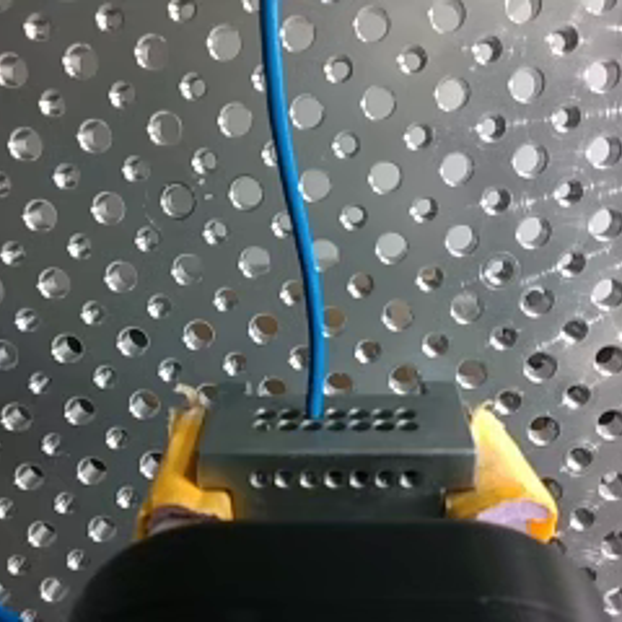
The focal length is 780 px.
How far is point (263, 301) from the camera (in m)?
0.23
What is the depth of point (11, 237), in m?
0.23
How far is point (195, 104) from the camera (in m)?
0.22
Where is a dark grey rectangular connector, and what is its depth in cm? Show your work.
Position in the image: (361, 465)
Endpoints: (200, 454), (472, 451)
Apparent size = √((472 - 200)² + (454 - 451)²) = 272 px
Actual size ≈ 3.9 cm
Depth = focal length × actual size / apparent size = 780 × 3.9 / 272 = 11.2 cm
